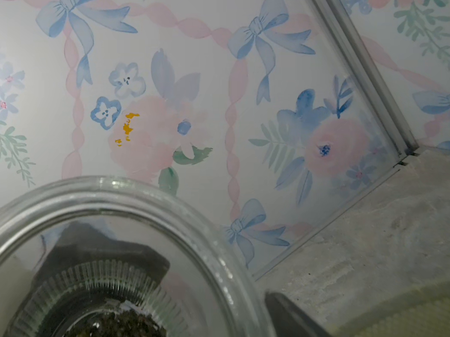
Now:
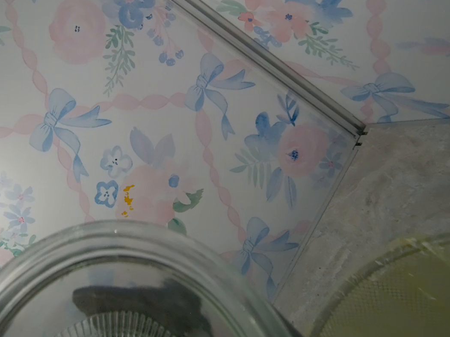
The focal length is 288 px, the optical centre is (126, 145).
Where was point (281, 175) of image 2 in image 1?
[301, 167]
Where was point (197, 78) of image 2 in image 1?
[252, 20]
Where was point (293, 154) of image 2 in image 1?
[324, 149]
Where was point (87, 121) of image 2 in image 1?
[110, 20]
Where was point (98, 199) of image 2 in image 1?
[95, 115]
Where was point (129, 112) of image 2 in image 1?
[161, 29]
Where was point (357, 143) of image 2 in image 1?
[401, 162]
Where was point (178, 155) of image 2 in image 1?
[199, 100]
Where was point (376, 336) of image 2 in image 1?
out of view
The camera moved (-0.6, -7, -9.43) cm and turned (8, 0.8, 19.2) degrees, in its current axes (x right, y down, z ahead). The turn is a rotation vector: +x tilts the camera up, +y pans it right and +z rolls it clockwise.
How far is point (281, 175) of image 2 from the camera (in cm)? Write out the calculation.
Same point in image 1: (301, 167)
Lens distortion: small
With the camera's turn undone = (301, 167) rotated by (-8, -0.8, -19.2) degrees = (301, 148)
Parallax in y = 148 − 175 = -27 px
Pixels from centre = 148 − 145 = 3 px
Depth = (focal length × move down − pixels from centre × move ahead) ÷ parallax = (288 × (-7) − 3 × (-9.43)) ÷ (-27) = (-2016 − (-28.29)) ÷ (-27) = -1987.71 ÷ (-27) = 73.6 cm
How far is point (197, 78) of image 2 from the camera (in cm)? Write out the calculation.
Same point in image 1: (252, 20)
Lens distortion: small, but non-square pixels can throw off triangulation
Depth ≈ 71.3 cm
